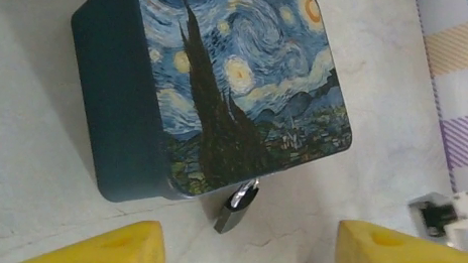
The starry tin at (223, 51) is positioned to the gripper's left.
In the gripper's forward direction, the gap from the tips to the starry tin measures 14 cm.
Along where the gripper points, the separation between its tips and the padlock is 14 cm.
